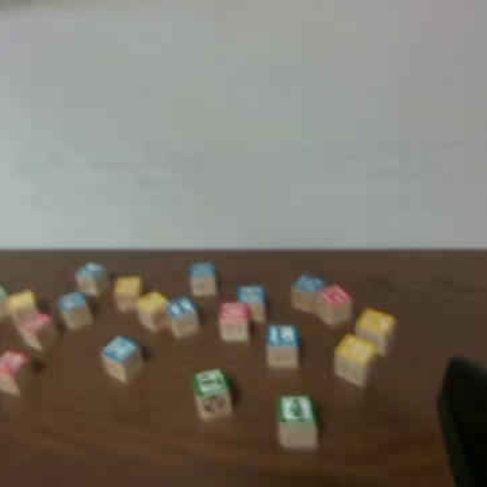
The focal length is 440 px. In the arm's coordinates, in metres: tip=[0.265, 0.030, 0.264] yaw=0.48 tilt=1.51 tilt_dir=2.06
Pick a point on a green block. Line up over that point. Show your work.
Green block: pixel (294, 405)
Where the gripper would land: below the image
Offset right in the image ≈ 0.041 m
Offset up in the image ≈ 0.197 m
Image right, in the arm's axes = (cos(yaw), sin(yaw)) = (cos(0.48), sin(0.48)) = (0.887, 0.462)
Image up, in the arm's axes = (-sin(yaw), cos(yaw)) = (-0.462, 0.887)
Move = offset right · image right + offset up · image up = 0.041 · (0.887, 0.462) + 0.197 · (-0.462, 0.887) = (-0.055, 0.194) m
New position = tip + move = (0.265, 0.030) + (-0.055, 0.194) = (0.210, 0.224) m
Length of the move = √((-0.055)² + 0.194²) = 0.202 m
Already lined up (within 0.02 m)? 0.202 ≥ 0.02, so no
